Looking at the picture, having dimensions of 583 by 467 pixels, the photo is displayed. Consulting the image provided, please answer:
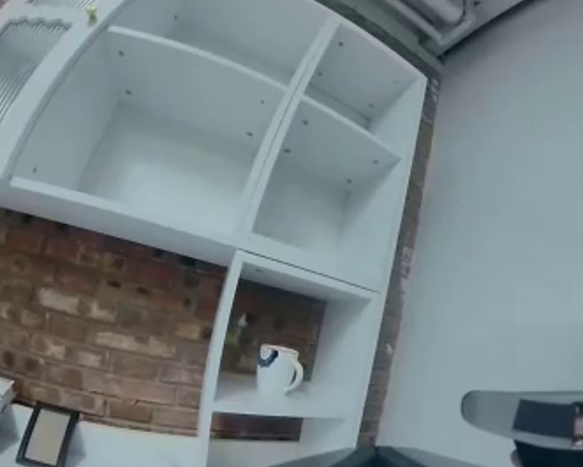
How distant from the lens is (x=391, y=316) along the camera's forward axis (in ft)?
2.828

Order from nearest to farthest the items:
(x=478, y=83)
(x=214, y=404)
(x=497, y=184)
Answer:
(x=214, y=404)
(x=497, y=184)
(x=478, y=83)

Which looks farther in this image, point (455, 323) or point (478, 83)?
point (478, 83)

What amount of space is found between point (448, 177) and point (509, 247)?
17.01 inches

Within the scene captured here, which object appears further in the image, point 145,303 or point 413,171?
point 413,171

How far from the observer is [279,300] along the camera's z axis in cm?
76.1

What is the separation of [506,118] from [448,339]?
0.828 metres

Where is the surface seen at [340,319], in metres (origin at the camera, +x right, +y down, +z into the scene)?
(0.111, 0.201, 0.600)

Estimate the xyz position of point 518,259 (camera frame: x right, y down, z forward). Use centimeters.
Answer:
(59.4, 3.4, 54.6)

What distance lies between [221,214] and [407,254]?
0.658 m

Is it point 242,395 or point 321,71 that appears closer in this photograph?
point 242,395

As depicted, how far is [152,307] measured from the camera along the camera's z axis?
0.668m

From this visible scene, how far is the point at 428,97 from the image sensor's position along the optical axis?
1.198 m

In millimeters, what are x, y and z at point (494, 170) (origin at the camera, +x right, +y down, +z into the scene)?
(644, -257, 745)

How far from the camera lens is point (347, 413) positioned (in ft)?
1.425

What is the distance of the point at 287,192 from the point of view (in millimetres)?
764

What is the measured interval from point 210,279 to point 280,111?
44.0 centimetres

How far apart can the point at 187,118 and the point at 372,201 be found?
0.513m

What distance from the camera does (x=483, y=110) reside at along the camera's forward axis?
898 mm

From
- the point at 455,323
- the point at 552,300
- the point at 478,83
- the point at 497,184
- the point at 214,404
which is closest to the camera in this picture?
the point at 214,404

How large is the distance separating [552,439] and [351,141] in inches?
25.15

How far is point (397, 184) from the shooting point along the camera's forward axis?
0.591 m

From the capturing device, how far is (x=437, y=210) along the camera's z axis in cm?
91.9
